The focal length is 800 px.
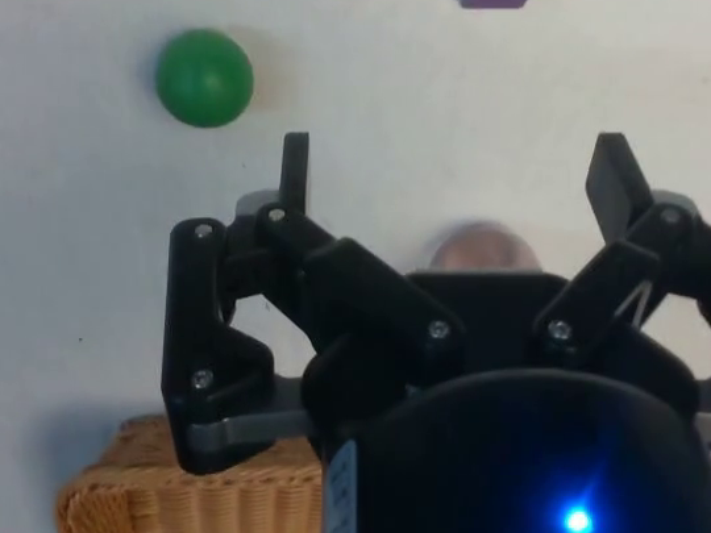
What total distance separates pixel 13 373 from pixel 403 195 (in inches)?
10.29

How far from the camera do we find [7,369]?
1.589ft

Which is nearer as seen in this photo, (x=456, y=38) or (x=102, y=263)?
(x=456, y=38)

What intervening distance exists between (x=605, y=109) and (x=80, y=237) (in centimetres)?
28.3

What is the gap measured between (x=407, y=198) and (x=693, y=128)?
0.151 m

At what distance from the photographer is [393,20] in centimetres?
37.6

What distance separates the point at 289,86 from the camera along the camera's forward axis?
0.390 meters

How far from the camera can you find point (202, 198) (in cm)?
42.4

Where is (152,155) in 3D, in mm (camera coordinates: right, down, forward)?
(-104, -56, 406)

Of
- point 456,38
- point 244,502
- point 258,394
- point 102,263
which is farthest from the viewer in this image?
point 244,502

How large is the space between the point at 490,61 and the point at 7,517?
0.455 m

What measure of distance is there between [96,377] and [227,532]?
165 millimetres

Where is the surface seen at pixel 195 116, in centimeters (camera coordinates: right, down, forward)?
(-7.1, -6.7, 35.3)

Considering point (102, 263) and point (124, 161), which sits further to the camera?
point (102, 263)

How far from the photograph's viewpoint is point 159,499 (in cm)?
54.9

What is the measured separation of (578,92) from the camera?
0.406 metres

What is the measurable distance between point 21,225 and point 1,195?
0.065ft

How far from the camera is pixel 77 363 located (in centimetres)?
48.6

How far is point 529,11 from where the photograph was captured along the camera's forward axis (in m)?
0.379

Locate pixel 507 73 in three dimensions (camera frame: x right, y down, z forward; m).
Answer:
(0.075, -0.095, 0.397)

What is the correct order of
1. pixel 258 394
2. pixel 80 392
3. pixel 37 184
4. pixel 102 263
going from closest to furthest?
pixel 258 394
pixel 37 184
pixel 102 263
pixel 80 392

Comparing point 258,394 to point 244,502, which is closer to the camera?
point 258,394

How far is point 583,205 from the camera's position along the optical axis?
448mm
